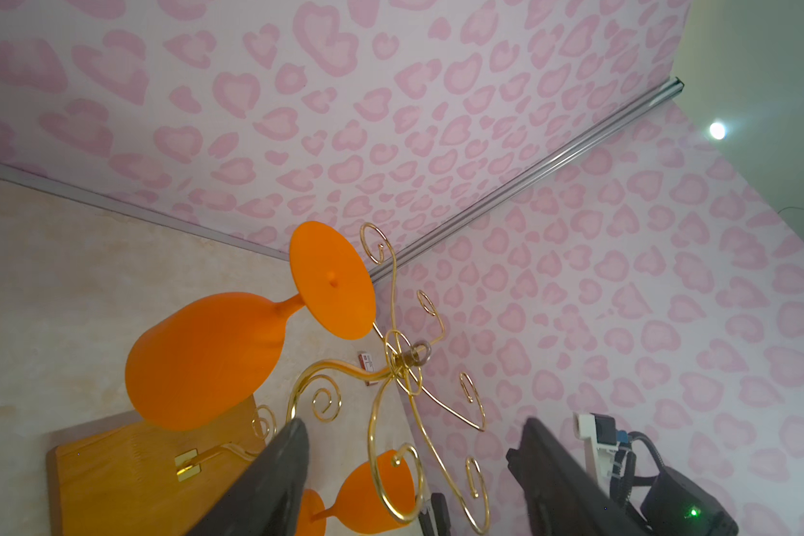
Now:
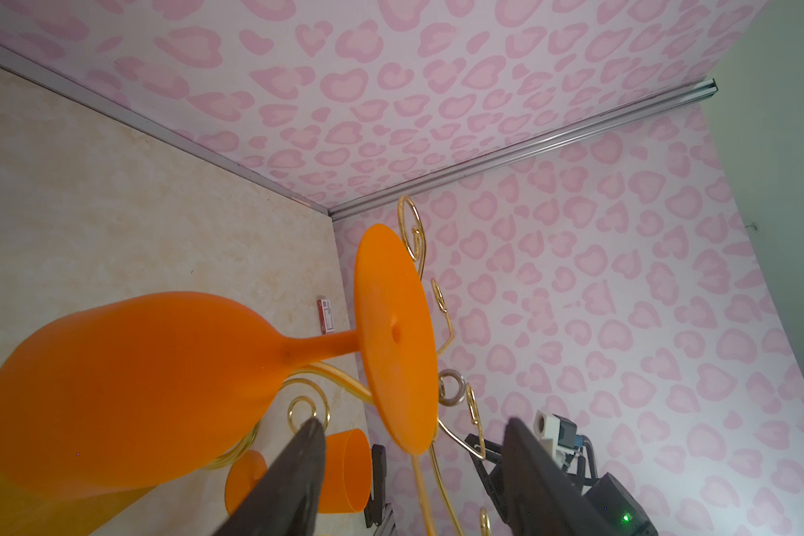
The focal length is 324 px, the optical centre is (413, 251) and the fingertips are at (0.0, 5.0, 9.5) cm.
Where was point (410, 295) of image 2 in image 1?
[347, 261]
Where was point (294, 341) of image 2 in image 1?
[280, 303]
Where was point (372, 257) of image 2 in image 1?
[304, 238]
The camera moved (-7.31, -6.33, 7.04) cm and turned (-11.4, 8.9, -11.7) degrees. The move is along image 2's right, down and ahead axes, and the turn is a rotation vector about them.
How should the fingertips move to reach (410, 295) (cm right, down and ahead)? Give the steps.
Same point in image 1: (347, 261)
Lens distortion: small
With the camera's turn undone = (347, 261) rotated by (11.4, -8.9, 11.7) degrees = (297, 175)
Parallax in y = 175 - 295 = -120 px
Pixels from centre = 175 - 251 = -76 px
Depth = (focal length * move down - pixels from centre * move ahead) / parallax = (324 * (-6.33) - (-76) * 7.04) / (-120) = (-2050.92 - (-535.04)) / (-120) = -1515.88 / (-120) = 12.6 cm
Right of the camera = (x - centre x) * depth / focal length = (410 - 413) * 12.6 / 324 = -0.1 cm
Down from the camera = (y - centre y) * depth / focal length = (295 - 251) * 12.6 / 324 = 1.7 cm
From the fingertips = (right, down, depth) - fingertips = (-0.1, 1.7, 12.6) - (0.0, 5.0, 9.5) = (-0.1, -3.3, 3.1) cm
Would closing now pinch that exact spot? no
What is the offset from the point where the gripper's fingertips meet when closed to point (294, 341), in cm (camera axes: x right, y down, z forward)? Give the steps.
Same point in image 1: (280, 303)
Lens distortion: small
With the camera's turn undone = (280, 303) rotated by (11.4, -8.9, 11.7) degrees = (216, 204)
Parallax in y = 204 - 341 = -137 px
Pixels from centre = 204 - 251 = -47 px
Depth = (focal length * move down - pixels from centre * move ahead) / parallax = (324 * (-6.33) - (-47) * 7.04) / (-137) = (-2050.92 - (-330.88)) / (-137) = -1720.04 / (-137) = 12.6 cm
Right of the camera ~ -4.6 cm
Down from the camera ~ 3.3 cm
From the fingertips = (right, down, depth) - fingertips = (-4.6, 3.3, 12.6) - (0.0, 5.0, 9.5) = (-4.6, -1.7, 3.1) cm
Would closing now pinch that exact spot? no
